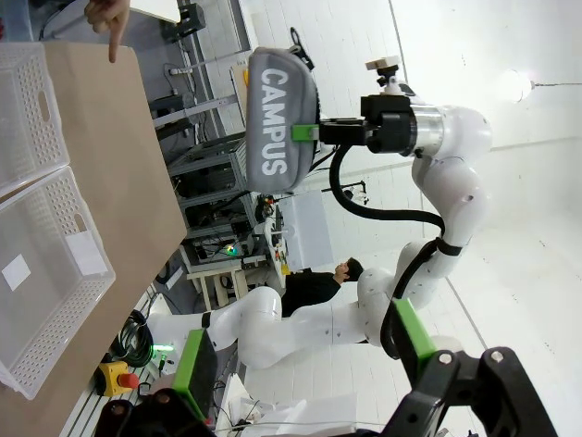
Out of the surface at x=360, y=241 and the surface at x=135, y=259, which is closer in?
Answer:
The surface at x=135, y=259
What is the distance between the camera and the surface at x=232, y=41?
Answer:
Roughly 3.10 m
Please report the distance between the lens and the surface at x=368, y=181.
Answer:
Roughly 3.44 m
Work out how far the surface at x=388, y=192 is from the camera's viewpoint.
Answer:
Roughly 3.45 m
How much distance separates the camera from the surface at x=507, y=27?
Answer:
Roughly 2.55 m
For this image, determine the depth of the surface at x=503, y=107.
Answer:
Roughly 2.88 m
